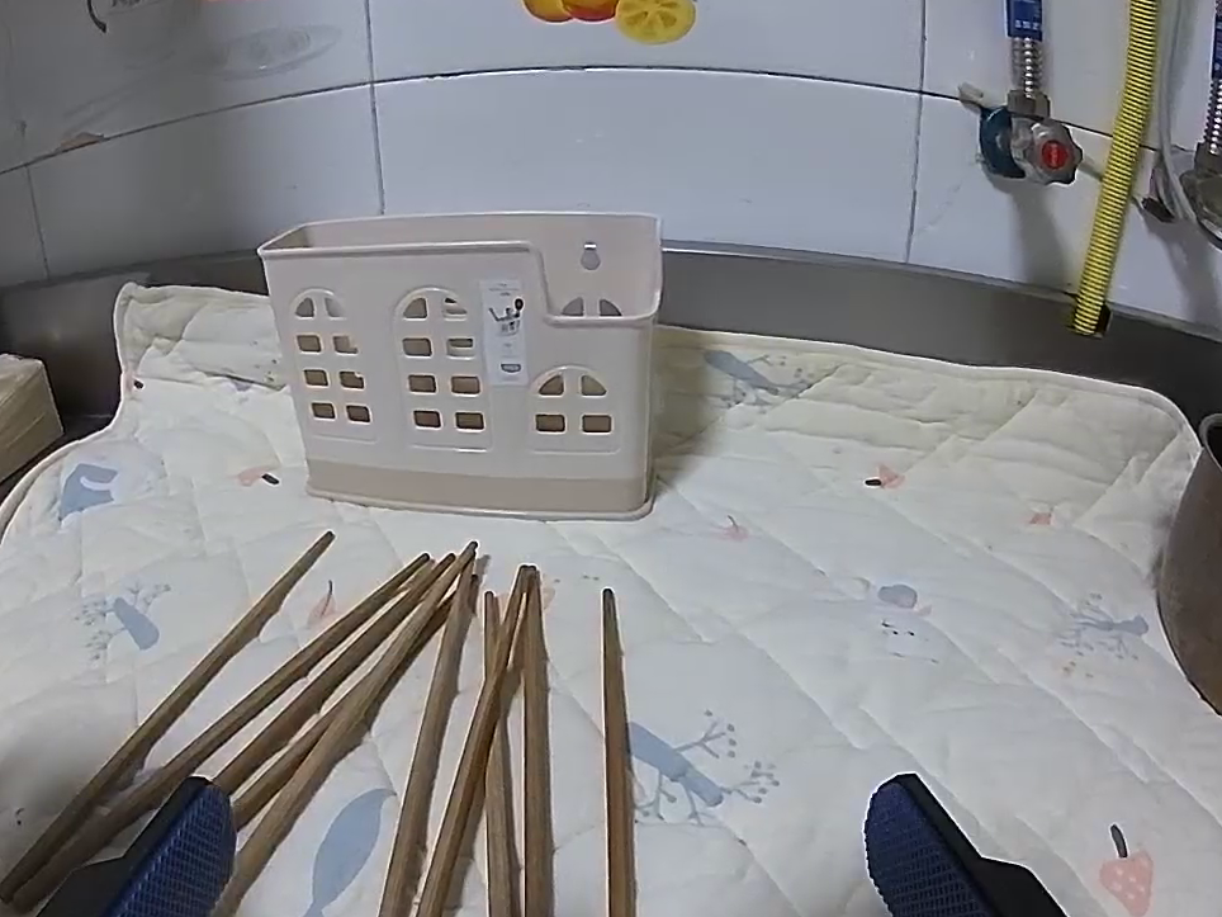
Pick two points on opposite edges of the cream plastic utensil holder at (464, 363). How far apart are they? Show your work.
Physical size ≈ 15.5 cm
Opposite edges: (461, 214), (461, 510)
Size in the image = 510 - 214 = 296 px
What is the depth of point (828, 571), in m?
0.352
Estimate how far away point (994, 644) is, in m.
0.303
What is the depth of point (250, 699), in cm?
29.4
